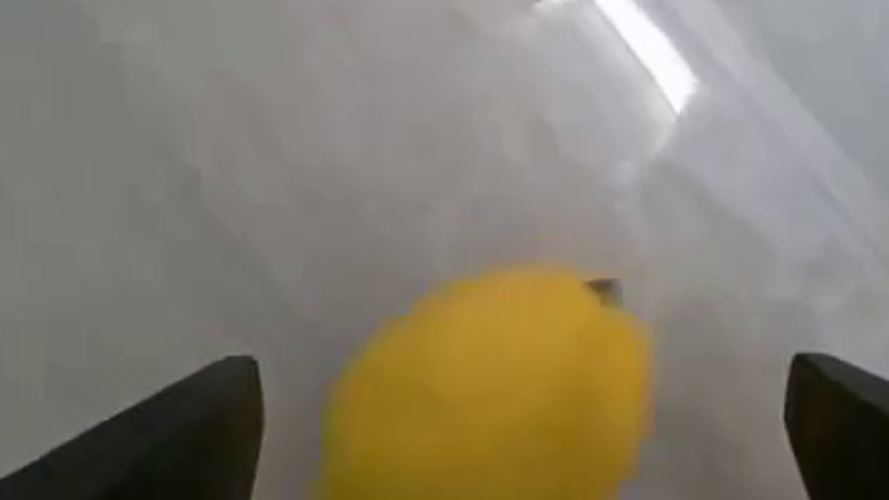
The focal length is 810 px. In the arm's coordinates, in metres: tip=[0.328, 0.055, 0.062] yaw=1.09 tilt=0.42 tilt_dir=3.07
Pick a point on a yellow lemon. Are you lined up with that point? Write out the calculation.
Yellow lemon: at (486, 434)
Spot straight below the gripper: (543, 364)
Gap right in the image ≈ -0.009 m
Gap up in the image ≈ -0.013 m
Image right, in the arm's axes = (cos(yaw), sin(yaw)) = (cos(1.09), sin(1.09)) = (0.462, 0.887)
Image up, in the arm's axes = (-sin(yaw), cos(yaw)) = (-0.887, 0.462)
Move = gap right · image right + gap up · image up = -0.009 · (0.462, 0.887) + (-0.013) · (-0.887, 0.462) = (0.007, -0.014) m
Goal = tip + move = (0.328, 0.055) + (0.007, -0.014) = (0.335, 0.041) m
Distance to move = √(0.007² + (-0.014)²) = 0.016 m
Lined up (within 0.02 m)? 0.016 < 0.02, so yes
